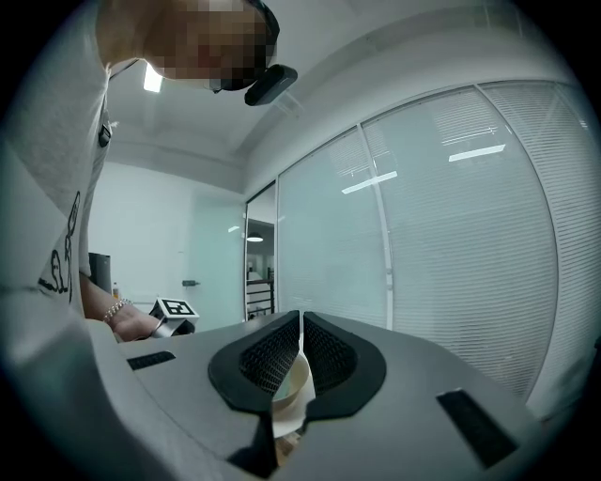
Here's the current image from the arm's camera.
Tell me the distance from the viewpoint to the surface at (331, 171).
a) 2.0 ft b) 4.0 ft
-> b
distance camera the surface at (284, 301)
a) 2.3 ft b) 4.7 ft c) 3.3 ft
-> b
What distance separates the surface at (331, 155) from the camera?
a) 5.7 ft b) 4.1 ft
-> b
The surface at (300, 246) is how far from the surface at (331, 155)?
a) 3.1 ft b) 5.5 ft c) 9.9 ft d) 17.8 ft
-> a
